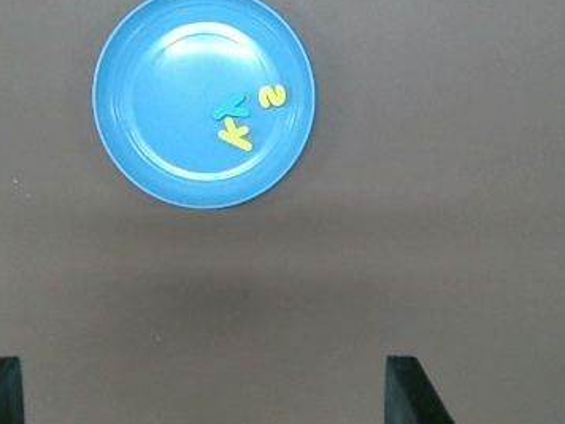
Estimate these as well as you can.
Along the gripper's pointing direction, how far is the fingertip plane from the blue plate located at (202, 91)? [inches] Approximately 15.9 in.
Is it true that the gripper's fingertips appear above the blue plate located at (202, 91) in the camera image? No.
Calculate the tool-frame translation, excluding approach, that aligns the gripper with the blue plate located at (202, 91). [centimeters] Go 2.9 cm to the left and 6.9 cm up.
